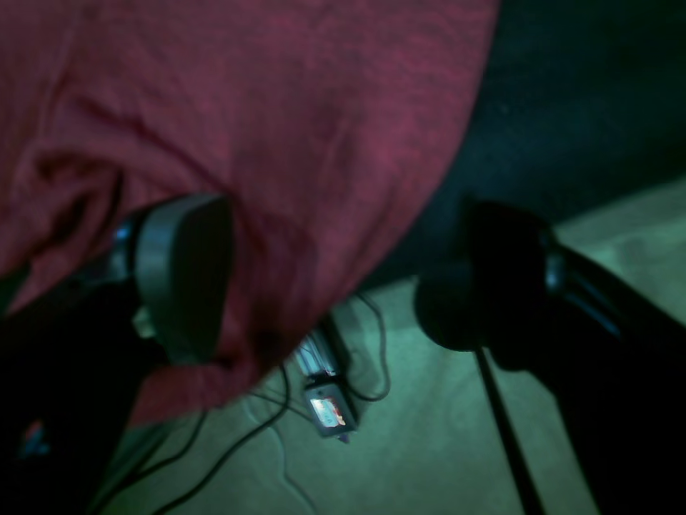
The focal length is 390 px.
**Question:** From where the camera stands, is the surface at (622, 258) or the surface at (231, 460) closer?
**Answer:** surface at (622, 258)

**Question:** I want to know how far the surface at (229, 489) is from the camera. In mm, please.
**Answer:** 1104

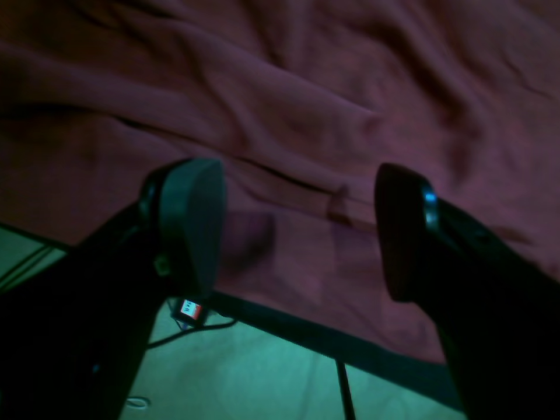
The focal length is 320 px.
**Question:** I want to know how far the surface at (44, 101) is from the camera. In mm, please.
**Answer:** 156

